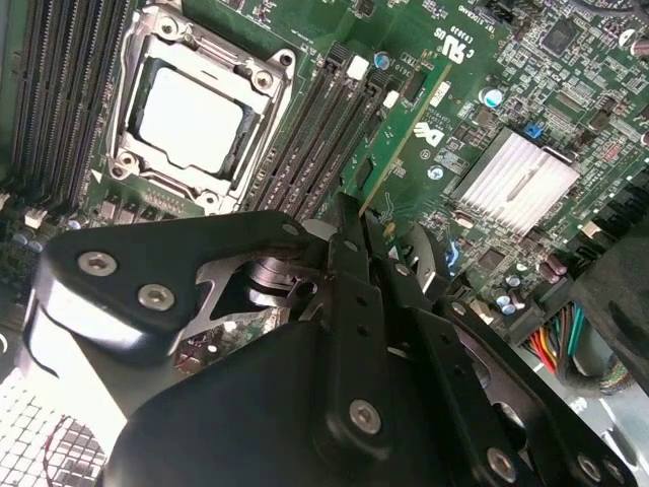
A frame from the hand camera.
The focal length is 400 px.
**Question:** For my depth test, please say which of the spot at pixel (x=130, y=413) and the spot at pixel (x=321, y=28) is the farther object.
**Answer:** the spot at pixel (x=321, y=28)

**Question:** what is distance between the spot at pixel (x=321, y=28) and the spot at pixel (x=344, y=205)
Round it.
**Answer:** roughly 8 cm

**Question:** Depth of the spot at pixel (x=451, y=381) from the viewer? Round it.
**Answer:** roughly 8 cm

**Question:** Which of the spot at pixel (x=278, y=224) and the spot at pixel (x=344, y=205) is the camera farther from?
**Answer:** the spot at pixel (x=344, y=205)

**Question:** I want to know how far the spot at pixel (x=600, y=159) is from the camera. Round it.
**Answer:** roughly 20 cm

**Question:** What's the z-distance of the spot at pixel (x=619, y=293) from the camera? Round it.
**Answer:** roughly 19 cm

